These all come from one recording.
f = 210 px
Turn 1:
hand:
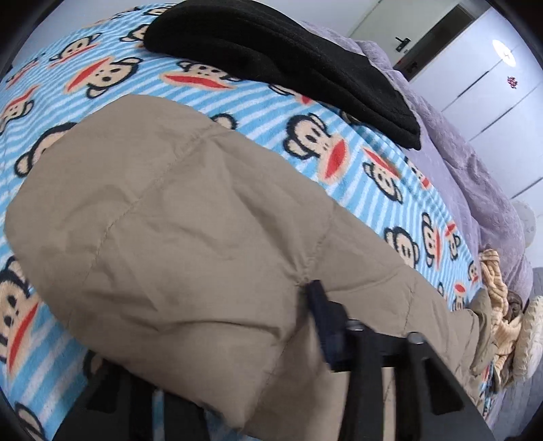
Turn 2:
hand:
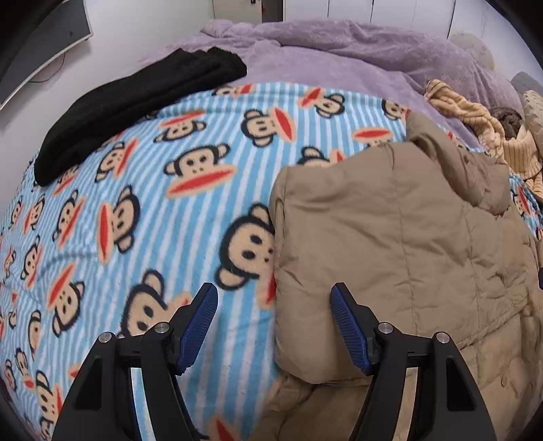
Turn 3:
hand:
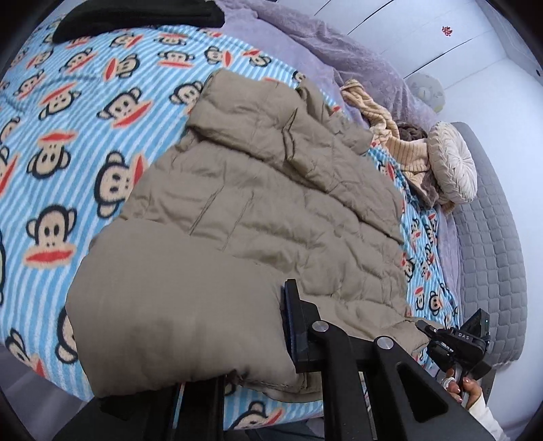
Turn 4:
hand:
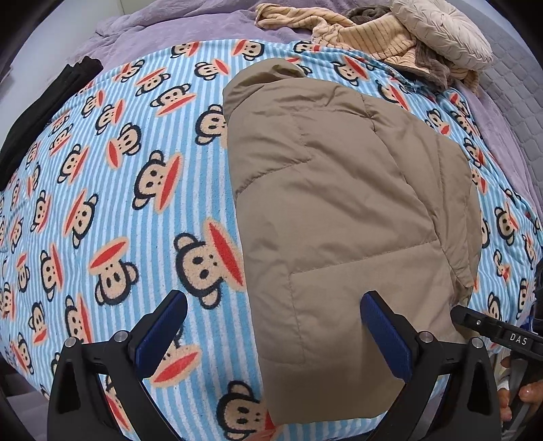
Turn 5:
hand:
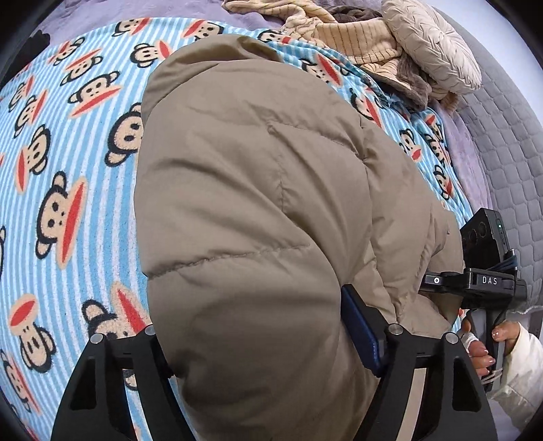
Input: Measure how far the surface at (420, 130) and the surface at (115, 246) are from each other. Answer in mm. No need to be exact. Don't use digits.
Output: five hundred fifty-eight millimetres
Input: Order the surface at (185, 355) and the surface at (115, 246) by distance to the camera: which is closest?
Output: the surface at (185, 355)
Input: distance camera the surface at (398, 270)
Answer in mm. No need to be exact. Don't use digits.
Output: one hundred fifteen millimetres
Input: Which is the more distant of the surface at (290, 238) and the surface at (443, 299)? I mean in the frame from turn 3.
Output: the surface at (443, 299)
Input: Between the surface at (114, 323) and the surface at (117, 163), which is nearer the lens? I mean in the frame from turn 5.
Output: the surface at (114, 323)
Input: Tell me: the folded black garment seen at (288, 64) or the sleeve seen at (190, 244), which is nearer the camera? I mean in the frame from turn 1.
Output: the sleeve
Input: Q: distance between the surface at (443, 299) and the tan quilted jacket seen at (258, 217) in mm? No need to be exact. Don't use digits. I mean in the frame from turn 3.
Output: seven hundred seventeen millimetres
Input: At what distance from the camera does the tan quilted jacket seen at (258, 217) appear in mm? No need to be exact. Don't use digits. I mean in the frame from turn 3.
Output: two hundred fifty millimetres
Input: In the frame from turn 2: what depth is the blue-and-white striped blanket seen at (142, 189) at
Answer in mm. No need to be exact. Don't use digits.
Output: one hundred ninety-three millimetres
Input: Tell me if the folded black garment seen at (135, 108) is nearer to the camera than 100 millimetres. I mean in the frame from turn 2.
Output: no
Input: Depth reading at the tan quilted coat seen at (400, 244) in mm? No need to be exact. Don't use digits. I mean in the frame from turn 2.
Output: one hundred thirty-seven millimetres
